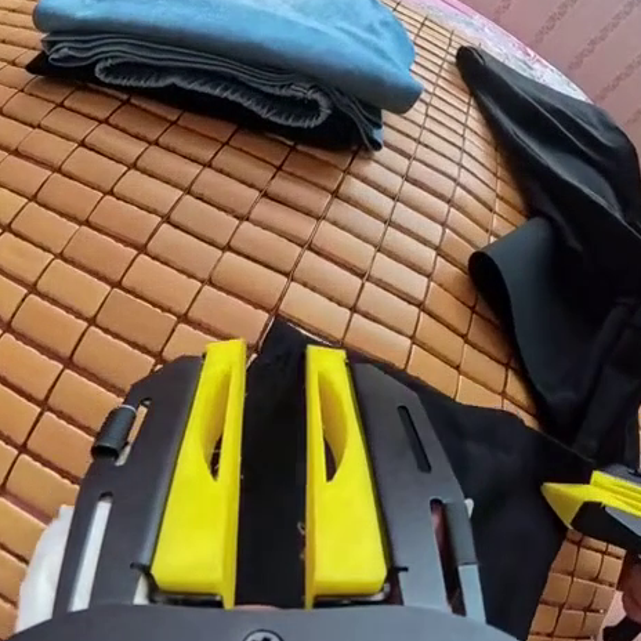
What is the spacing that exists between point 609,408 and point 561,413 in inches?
1.32

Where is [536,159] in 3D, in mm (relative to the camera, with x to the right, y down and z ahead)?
(184, -136, 289)

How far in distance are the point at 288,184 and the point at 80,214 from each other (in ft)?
0.398

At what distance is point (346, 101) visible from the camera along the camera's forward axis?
22.4 centimetres

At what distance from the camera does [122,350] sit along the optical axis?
0.165m

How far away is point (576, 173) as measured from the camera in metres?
0.313

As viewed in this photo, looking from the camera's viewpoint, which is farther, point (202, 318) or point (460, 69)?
point (460, 69)

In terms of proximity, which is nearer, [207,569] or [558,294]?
[207,569]

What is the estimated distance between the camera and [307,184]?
0.766 feet

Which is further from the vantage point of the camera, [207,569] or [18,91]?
[18,91]

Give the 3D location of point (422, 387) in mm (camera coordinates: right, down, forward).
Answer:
(56, 36, 207)

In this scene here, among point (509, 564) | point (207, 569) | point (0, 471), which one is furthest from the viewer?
point (509, 564)

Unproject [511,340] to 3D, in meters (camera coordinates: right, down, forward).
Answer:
(0.128, 0.012, 0.244)

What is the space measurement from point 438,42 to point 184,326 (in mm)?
445

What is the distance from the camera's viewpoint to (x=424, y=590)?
5.7 cm

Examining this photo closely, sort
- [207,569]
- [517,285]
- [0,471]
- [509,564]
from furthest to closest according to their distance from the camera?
[517,285] > [509,564] > [0,471] > [207,569]

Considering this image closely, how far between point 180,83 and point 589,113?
437mm

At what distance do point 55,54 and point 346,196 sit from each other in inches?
8.59

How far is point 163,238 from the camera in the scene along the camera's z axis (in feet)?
0.626

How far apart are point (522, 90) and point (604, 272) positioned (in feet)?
0.782

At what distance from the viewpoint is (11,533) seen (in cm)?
11.8

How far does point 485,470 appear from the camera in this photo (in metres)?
0.200

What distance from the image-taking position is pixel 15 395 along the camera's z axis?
5.50 inches
